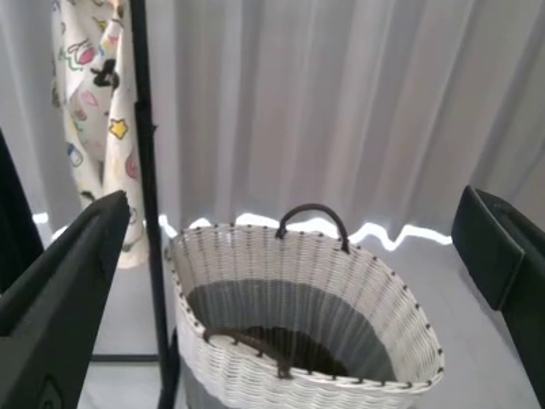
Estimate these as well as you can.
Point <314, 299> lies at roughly 0.99m from the camera.
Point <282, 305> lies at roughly 1.02m from the camera.
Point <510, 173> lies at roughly 1.67m from the camera.
